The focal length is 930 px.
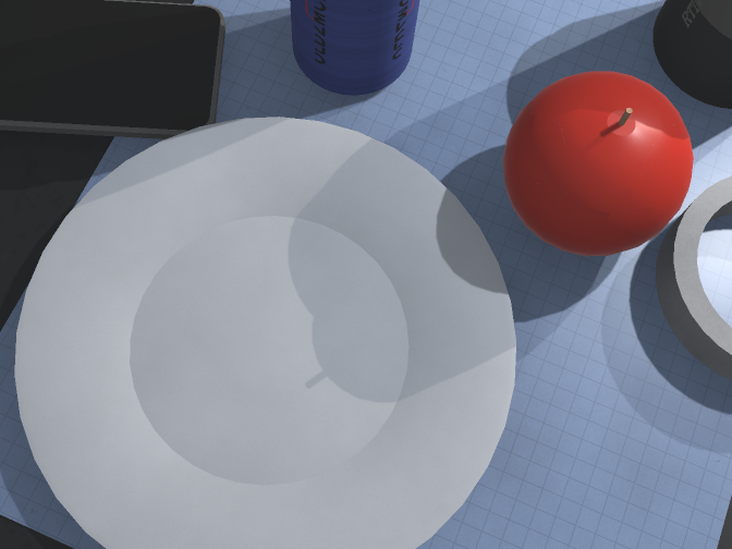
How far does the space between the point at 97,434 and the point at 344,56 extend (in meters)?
0.20

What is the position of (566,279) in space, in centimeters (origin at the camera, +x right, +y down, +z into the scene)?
(9.4, 0.2, 43.3)

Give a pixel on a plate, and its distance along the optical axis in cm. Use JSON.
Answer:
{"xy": [266, 345], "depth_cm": 41.1}

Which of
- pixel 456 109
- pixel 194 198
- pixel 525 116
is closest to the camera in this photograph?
pixel 525 116

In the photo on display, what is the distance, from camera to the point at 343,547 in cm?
37.6

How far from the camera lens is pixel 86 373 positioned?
397 millimetres

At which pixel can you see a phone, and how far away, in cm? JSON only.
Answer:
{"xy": [62, 66], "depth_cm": 45.0}

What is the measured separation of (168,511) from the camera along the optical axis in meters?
0.38

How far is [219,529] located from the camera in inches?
14.87

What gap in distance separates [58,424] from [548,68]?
0.951 ft

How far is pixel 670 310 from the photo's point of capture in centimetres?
42.1

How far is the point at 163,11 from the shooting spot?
1.518ft

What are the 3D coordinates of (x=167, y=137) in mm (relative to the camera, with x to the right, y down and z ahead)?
(-95, -66, 445)

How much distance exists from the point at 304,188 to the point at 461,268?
0.08m

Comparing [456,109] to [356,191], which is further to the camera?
[456,109]

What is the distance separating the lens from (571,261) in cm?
43.6

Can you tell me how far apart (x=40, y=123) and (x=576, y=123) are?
0.25 m

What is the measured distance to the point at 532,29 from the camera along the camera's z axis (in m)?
0.48

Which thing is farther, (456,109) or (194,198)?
(456,109)
